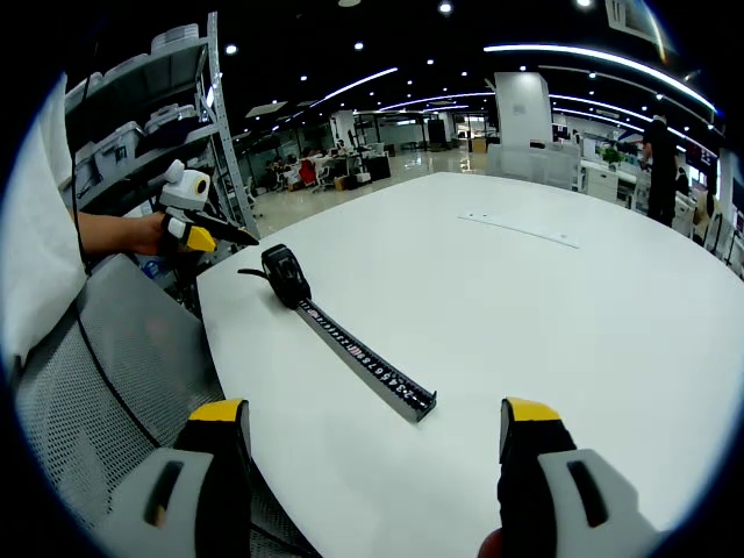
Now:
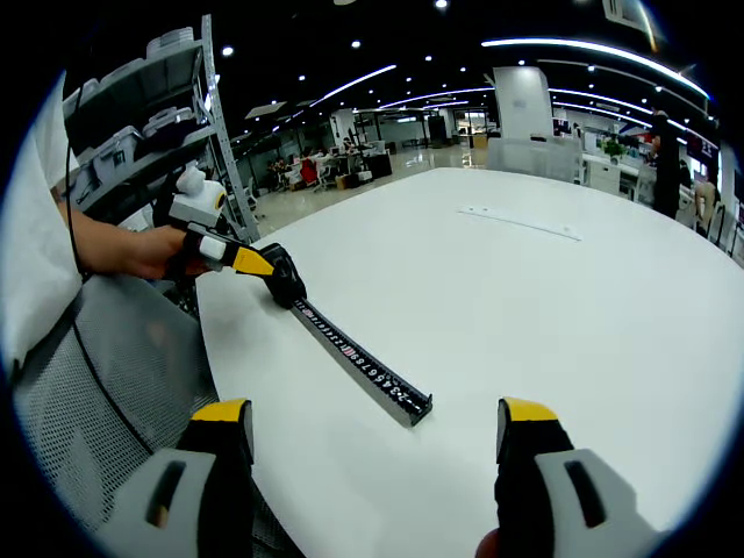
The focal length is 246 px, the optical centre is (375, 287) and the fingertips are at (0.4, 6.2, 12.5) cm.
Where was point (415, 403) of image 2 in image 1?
[420, 400]
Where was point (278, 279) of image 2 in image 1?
[284, 280]
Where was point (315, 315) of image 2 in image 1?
[321, 316]
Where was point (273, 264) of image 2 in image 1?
[279, 265]
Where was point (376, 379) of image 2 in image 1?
[382, 377]
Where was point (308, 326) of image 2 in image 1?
[314, 326]
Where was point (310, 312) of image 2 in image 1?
[316, 312]
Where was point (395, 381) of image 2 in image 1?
[401, 380]
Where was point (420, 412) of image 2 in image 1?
[425, 408]
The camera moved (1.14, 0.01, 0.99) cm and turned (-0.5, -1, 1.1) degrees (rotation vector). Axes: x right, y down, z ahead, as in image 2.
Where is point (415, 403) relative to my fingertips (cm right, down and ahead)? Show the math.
Same point in image 1: (420, 400)
Lens distortion: too large to triangulate
Depth by eye ≈ 18.1 cm
Right of the camera ≈ 3.2 cm
Down from the camera ≈ 9.3 cm
Offset = (right, down, depth) - fingertips = (3.2, 9.3, 18.1) - (0.4, 6.2, 12.5) = (2.8, 3.1, 5.6) cm
Between the fingers? no
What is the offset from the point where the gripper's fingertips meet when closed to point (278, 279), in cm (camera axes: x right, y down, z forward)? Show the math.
Same point in image 1: (284, 280)
Lens distortion: too large to triangulate
Depth by eye ≈ 32.9 cm
Right of the camera ≈ -13.8 cm
Down from the camera ≈ -1.2 cm
Offset = (right, down, depth) - fingertips = (-13.8, -1.2, 32.9) - (0.4, 6.2, 12.5) = (-14.2, -7.4, 20.4) cm
Between the fingers? no
